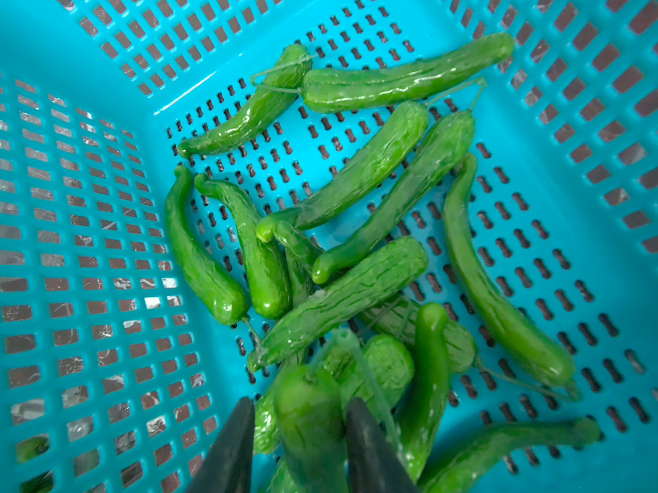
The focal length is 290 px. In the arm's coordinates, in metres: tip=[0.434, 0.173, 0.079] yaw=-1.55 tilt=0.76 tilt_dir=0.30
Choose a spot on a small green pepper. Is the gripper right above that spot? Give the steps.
Small green pepper: pixel (307, 422)
Going straight down, the gripper lands at: (299, 412)
Error right in the image ≈ 0.005 m
Error up in the image ≈ 0.001 m
Image right, in the arm's axes = (cos(yaw), sin(yaw)) = (cos(-1.55), sin(-1.55)) = (0.021, -1.000)
Image up, in the arm's axes = (-sin(yaw), cos(yaw)) = (1.000, 0.021)
Move = error right * image right + error up * image up = 0.005 * (0.021, -1.000) + 0.001 * (1.000, 0.021) = (0.001, -0.005) m
Goal = tip + move = (0.434, 0.173) + (0.001, -0.005) = (0.435, 0.168) m
Distance to move = sqrt(0.001^2 + (-0.005)^2) = 0.005 m
Lined up (within 0.02 m)? 0.005 < 0.02, so yes
